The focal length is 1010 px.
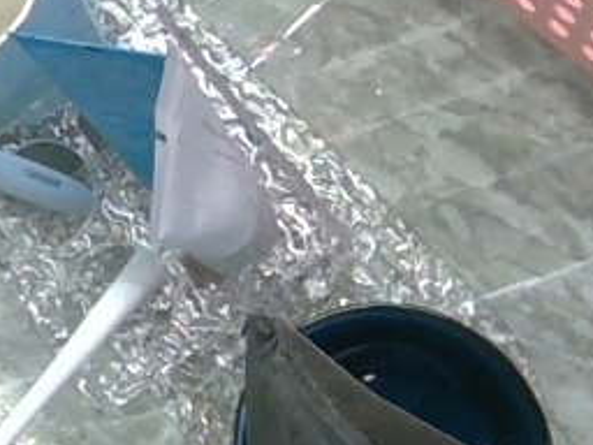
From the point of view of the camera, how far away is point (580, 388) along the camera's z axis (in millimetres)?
387

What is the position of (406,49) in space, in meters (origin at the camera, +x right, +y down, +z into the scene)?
(0.041, -0.068, 0.413)

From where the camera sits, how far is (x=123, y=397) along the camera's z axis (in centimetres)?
39.7

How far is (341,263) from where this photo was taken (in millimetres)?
400

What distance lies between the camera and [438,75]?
16.17 inches

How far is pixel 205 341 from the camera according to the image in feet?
1.306

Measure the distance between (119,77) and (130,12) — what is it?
16.3 centimetres

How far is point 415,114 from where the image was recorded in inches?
16.08

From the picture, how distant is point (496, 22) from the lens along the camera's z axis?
41.2 cm

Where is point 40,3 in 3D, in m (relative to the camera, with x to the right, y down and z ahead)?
(-0.081, -0.070, 0.309)

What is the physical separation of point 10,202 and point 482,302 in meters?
0.192

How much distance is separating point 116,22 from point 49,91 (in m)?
0.077

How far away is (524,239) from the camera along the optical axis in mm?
398

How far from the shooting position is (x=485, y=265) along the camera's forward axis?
0.397 m

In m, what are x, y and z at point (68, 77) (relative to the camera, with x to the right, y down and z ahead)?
(-0.065, -0.041, 0.279)

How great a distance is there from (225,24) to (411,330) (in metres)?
0.166

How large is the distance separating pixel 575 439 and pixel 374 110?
0.141 m
